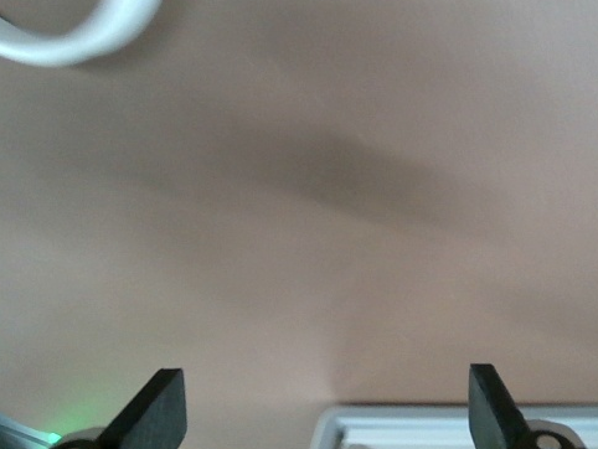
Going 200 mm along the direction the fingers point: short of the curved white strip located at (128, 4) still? nope
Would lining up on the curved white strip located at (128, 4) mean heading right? nope
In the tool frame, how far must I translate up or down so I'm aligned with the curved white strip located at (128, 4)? 153 mm up
